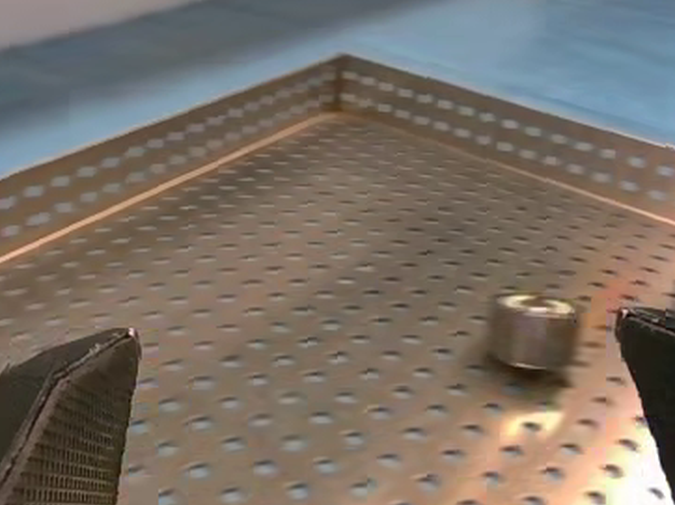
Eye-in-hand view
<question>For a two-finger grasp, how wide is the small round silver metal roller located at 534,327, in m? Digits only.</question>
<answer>0.033</answer>
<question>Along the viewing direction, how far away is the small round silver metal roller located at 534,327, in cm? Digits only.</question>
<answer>27.4</answer>
